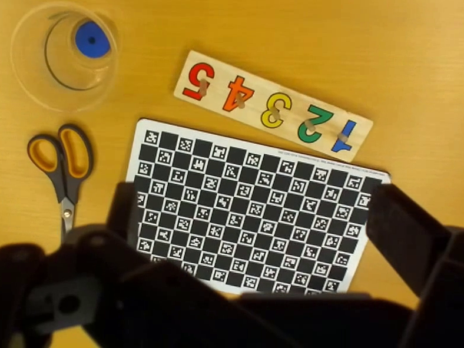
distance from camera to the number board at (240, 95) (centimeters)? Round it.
48 centimeters

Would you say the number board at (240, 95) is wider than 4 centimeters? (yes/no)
yes

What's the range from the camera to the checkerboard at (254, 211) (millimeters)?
521 millimeters

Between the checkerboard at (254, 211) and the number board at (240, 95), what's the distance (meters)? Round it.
0.14 meters

